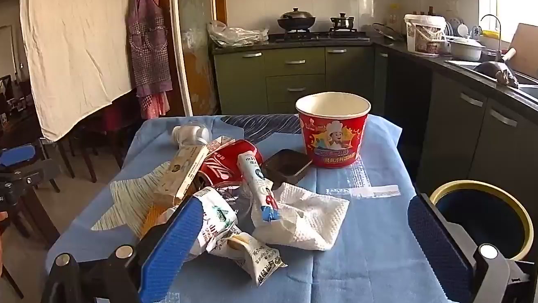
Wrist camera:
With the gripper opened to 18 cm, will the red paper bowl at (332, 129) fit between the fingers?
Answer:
Yep
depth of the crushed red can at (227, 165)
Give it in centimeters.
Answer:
39.4 cm
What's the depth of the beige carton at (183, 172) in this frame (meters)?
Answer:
0.347 m
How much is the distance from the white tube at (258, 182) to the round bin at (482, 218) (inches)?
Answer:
19.3 in
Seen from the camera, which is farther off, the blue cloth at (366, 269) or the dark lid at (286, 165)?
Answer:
The dark lid
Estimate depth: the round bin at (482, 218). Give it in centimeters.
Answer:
42.8 cm
